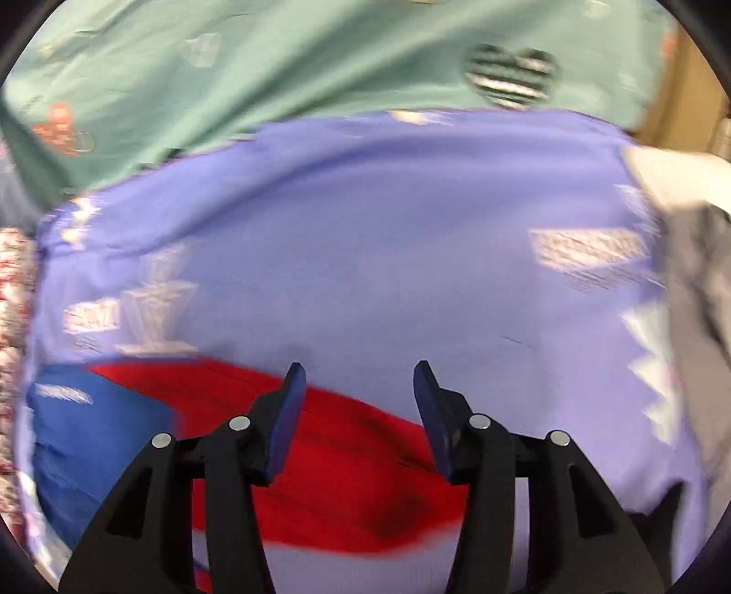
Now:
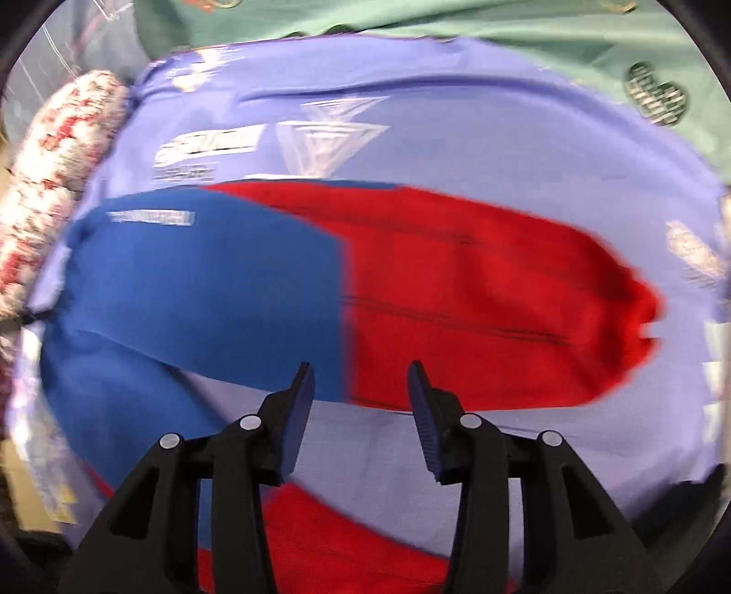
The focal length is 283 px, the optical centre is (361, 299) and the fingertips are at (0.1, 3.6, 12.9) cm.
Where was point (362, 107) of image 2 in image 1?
[185, 259]
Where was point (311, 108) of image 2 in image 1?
[150, 269]
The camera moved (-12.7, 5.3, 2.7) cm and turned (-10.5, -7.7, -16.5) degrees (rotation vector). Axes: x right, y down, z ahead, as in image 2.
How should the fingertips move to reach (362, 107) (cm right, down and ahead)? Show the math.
Same point in image 1: (185, 259)
Lens distortion: too large to triangulate
Estimated depth: about 22.7 cm
Right of the camera: about 0.0 cm
Down from the camera: about -18.6 cm
Offset = (right, down, depth) - fingertips = (0.0, -18.6, 22.7) - (0.1, 3.6, 12.9) = (-0.1, -22.2, 9.8) cm
Between the fingers? no
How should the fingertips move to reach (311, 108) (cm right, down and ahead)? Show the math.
Same point in image 1: (150, 269)
Lens distortion: too large to triangulate
Estimated depth: about 23.9 cm
Right of the camera: about -5.1 cm
Down from the camera: about -19.7 cm
Offset = (right, down, depth) - fingertips = (-5.1, -19.7, 23.9) - (0.1, 3.6, 12.9) = (-5.2, -23.3, 11.0) cm
Between the fingers? no
